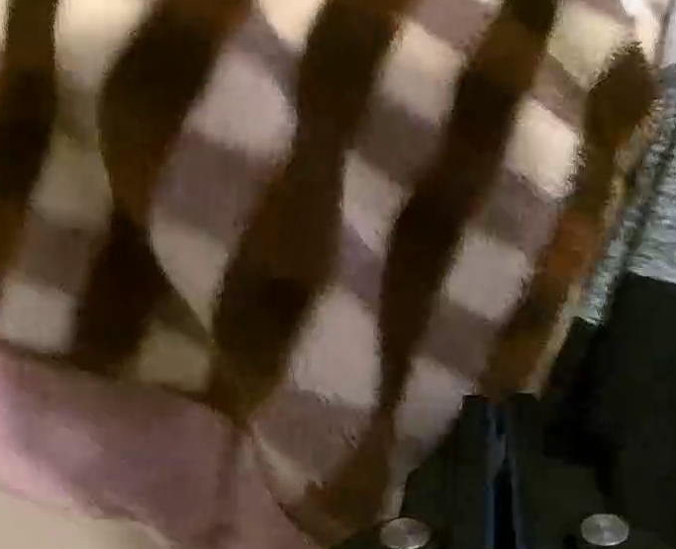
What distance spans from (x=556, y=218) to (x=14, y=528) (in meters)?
0.138

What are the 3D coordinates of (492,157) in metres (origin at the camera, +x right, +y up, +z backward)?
(0.030, 0.023, -0.117)

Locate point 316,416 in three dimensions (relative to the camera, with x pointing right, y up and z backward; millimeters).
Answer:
(-5, -27, -112)

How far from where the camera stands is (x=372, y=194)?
113mm

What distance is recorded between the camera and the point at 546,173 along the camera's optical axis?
11.9 cm

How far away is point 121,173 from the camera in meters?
0.102

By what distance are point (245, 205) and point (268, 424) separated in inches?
1.58

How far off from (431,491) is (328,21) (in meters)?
0.085

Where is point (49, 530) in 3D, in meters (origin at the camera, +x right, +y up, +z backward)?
(-0.067, -0.055, -0.116)

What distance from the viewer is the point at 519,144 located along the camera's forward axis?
0.117m

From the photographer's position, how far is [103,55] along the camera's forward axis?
0.097m

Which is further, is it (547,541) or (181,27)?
(181,27)

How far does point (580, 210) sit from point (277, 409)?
0.074 m

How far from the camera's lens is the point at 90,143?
101mm

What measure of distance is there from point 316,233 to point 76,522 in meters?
0.082

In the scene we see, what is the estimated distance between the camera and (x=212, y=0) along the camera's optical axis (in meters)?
0.101

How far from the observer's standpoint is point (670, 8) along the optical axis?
4.84 inches

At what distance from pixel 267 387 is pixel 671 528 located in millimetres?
97

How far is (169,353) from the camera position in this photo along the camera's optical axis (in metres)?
0.110

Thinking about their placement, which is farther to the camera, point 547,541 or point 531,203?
point 531,203
